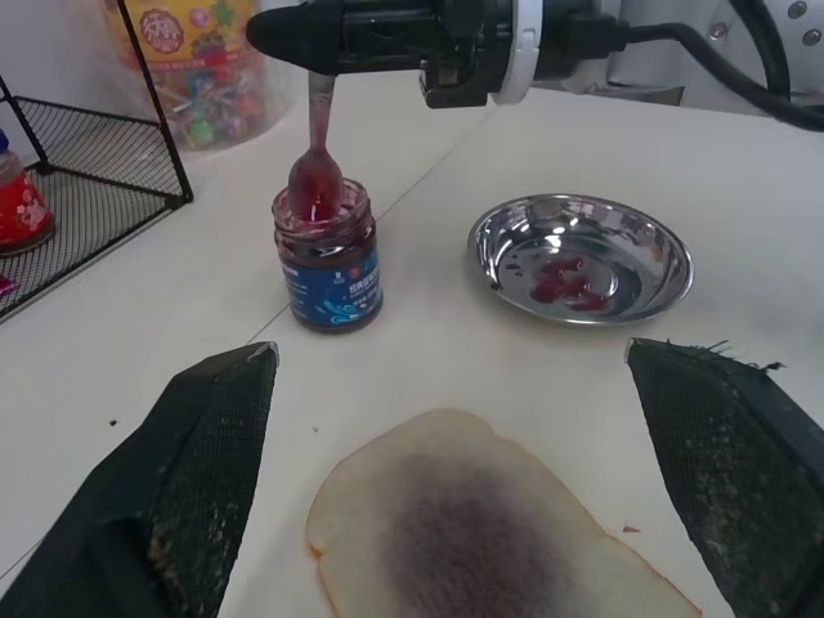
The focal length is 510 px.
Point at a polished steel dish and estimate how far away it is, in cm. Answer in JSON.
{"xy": [568, 258], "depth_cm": 35.3}
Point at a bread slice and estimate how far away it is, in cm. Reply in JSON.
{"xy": [439, 522], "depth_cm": 20.8}
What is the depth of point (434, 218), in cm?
40.8
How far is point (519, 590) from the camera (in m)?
0.19
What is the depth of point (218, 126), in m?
0.52
